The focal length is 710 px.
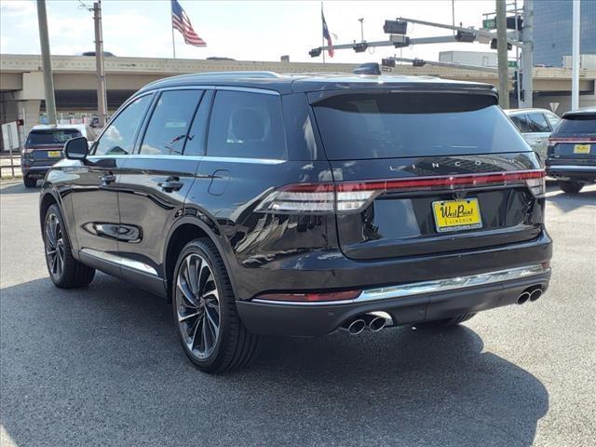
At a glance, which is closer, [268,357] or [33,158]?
[268,357]

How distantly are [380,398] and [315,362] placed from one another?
0.73 metres

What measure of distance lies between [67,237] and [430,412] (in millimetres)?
4141

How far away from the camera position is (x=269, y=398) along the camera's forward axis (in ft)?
13.4

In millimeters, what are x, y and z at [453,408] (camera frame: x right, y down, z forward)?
(843, 999, 3854)

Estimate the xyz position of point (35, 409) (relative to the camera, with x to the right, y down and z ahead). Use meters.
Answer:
(-1.49, 1.05, 4.04)

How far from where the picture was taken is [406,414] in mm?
3785

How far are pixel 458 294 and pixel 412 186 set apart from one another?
0.66 m

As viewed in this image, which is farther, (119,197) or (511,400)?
(119,197)

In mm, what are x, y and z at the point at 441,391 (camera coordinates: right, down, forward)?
(828, 967, 4102)

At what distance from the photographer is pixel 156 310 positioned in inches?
242

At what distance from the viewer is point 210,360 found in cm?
438

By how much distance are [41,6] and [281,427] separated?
26.2 m

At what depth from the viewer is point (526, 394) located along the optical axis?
13.2 ft

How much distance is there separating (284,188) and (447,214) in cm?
93

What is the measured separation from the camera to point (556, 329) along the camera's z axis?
5281 millimetres

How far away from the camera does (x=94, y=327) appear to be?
223 inches

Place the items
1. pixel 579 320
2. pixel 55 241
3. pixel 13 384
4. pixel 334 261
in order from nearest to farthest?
pixel 334 261 < pixel 13 384 < pixel 579 320 < pixel 55 241

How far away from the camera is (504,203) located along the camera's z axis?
13.7 ft

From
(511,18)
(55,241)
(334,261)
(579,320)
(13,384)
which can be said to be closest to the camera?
(334,261)

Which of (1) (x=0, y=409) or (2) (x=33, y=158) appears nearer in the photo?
(1) (x=0, y=409)

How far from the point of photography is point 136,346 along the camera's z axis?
5125 millimetres

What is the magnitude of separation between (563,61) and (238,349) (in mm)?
74287
